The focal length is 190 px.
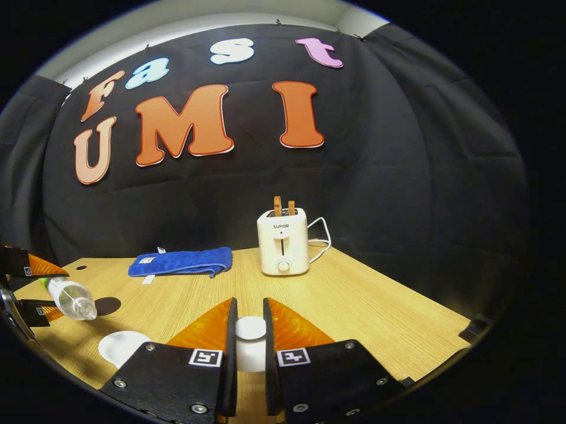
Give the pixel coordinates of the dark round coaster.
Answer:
(107,305)

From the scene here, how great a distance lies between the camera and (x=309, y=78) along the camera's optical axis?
0.561m

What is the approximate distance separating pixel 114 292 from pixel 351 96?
3.541 feet

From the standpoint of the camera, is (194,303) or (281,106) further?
(281,106)

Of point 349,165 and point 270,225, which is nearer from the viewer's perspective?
point 270,225

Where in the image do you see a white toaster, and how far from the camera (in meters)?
[282,241], 0.411 meters

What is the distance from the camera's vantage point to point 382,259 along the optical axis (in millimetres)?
621

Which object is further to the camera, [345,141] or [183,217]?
[345,141]

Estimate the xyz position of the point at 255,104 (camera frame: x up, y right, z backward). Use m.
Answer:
(0.419, -0.074, -0.549)

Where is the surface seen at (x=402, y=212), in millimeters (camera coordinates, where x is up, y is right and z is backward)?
(2, 421, -566)

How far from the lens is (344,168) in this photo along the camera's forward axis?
0.646 m

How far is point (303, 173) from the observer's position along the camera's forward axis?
627 mm

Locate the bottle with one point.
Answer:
(72, 299)

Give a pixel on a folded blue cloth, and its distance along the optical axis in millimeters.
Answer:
(181, 262), 464 millimeters

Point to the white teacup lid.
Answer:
(252, 327)

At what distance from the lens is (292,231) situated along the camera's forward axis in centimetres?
40.8

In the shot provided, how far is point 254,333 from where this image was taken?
96 mm

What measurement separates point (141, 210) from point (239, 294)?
49.7 cm

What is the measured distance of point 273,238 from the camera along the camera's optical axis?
16.26 inches

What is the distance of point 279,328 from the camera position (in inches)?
3.82

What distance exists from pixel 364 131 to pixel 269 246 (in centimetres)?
59.4

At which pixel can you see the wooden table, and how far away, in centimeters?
(369, 312), 24.6 centimeters

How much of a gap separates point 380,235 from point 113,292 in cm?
85.4
